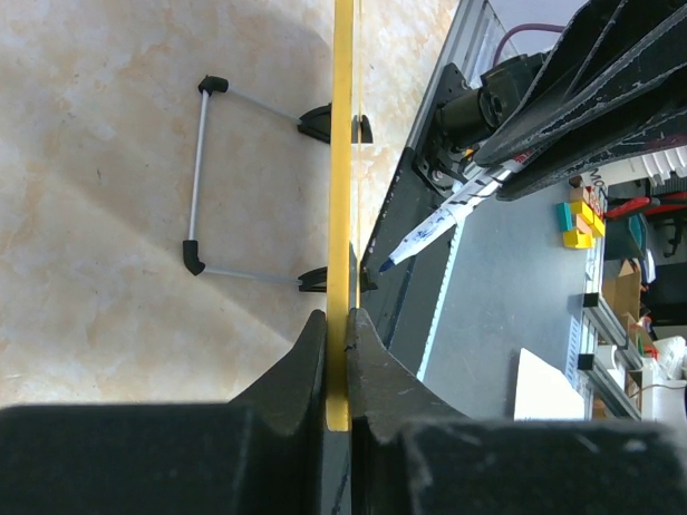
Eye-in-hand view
the marker located at (x=496, y=175) left or right of hand: right
the marker located at (x=496, y=175) camera distance: 7 inches
